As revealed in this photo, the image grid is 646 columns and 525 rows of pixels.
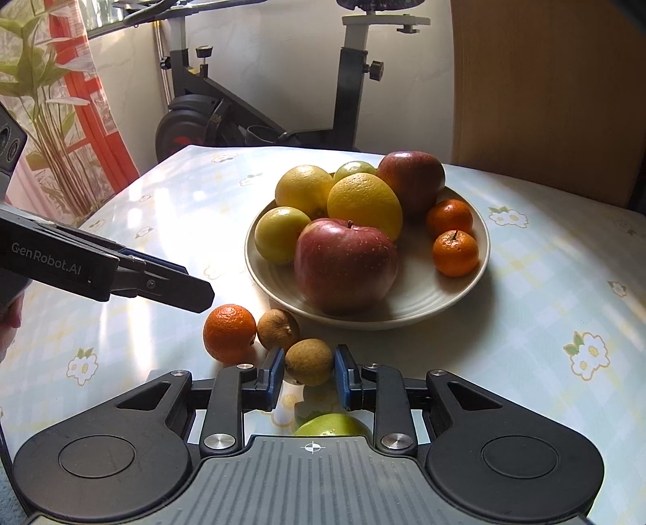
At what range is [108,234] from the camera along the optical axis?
36.4cm

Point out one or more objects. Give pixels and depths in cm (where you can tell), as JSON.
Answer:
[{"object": "exercise bike", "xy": [237, 105], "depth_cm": 79.1}, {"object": "wooden panel", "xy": [545, 93]}, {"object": "green fruit", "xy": [333, 425], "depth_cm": 12.6}, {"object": "mandarin", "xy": [229, 333], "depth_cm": 18.0}, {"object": "beige plate", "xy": [407, 306], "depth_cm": 20.4}]

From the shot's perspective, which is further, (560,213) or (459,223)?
(560,213)

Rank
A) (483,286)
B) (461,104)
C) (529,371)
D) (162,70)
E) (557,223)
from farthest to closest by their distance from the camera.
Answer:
(162,70), (461,104), (557,223), (483,286), (529,371)

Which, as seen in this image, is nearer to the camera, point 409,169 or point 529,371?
point 529,371

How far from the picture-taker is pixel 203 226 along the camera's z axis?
32.5cm

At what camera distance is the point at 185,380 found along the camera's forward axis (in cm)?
8.4

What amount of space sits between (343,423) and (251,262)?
0.452 ft

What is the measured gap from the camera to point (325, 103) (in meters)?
0.958

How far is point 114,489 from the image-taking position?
0.037 m

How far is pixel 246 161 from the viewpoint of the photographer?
0.439 metres

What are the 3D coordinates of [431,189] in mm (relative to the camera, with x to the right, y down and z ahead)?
(102, -80, 232)

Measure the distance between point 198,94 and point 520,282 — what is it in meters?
1.026

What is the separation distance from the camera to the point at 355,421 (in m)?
0.131

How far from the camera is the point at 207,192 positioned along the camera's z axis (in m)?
0.384

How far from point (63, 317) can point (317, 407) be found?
308 mm

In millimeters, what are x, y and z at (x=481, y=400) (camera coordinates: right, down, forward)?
(49, 33, 72)

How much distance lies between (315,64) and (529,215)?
943 mm
